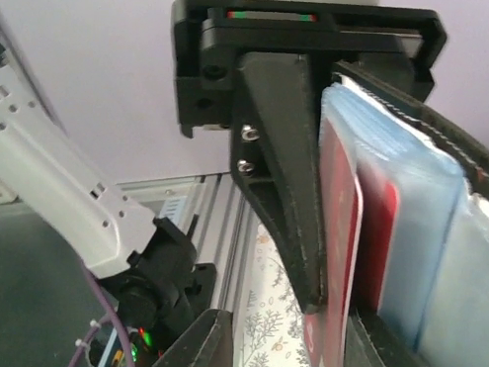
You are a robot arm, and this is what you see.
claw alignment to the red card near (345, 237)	right by 0.011 m, up by 0.021 m
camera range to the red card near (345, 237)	0.092 m
